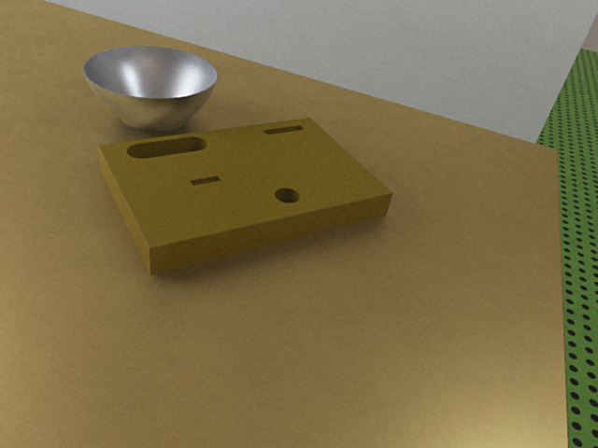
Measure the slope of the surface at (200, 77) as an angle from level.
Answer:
62 deg
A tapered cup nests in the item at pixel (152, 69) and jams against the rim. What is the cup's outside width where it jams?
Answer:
12.2 centimeters
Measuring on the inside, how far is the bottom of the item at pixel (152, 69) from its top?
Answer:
4.6 centimeters
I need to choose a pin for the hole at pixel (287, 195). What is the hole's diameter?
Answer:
2.0 centimeters
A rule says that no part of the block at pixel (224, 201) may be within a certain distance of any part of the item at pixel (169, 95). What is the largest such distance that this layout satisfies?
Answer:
2.8 centimeters
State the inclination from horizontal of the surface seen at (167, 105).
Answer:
70 deg
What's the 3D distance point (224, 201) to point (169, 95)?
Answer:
21.8 centimeters
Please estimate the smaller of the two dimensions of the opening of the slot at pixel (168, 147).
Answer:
2.4 centimeters
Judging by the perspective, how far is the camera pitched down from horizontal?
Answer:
37 deg
